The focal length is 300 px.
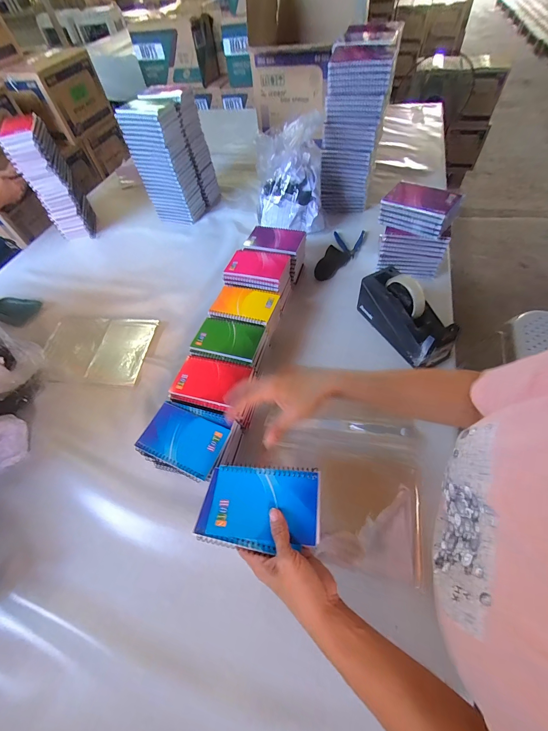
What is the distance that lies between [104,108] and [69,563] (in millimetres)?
2078

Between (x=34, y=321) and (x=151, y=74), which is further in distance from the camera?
(x=151, y=74)

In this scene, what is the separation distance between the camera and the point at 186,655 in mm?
374

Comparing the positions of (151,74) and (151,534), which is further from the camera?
(151,74)

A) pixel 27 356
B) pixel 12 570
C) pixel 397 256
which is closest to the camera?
pixel 12 570

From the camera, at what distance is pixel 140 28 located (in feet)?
5.202

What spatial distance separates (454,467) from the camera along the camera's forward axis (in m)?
0.278

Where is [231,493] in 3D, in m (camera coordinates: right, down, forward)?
(-0.054, 0.163, 0.378)

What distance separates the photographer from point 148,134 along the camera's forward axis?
2.427ft

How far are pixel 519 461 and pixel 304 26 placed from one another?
151.1cm

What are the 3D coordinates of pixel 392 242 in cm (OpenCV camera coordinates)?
(25.6, -26.7, 64.0)

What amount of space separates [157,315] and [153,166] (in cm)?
43.1

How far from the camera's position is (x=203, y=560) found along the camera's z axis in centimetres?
42.9

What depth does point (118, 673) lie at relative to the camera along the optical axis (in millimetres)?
372

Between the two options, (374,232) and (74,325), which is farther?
(374,232)

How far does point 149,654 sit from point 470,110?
267.9 centimetres

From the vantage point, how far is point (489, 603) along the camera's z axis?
206 mm

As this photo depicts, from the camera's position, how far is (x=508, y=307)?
1627mm

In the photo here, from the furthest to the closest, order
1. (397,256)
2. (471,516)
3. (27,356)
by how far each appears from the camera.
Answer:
(397,256), (27,356), (471,516)

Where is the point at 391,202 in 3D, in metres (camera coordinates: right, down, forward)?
(0.235, -0.326, 0.594)

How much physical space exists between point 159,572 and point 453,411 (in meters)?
0.457

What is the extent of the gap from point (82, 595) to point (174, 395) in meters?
0.306

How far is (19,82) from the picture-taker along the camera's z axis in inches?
49.48
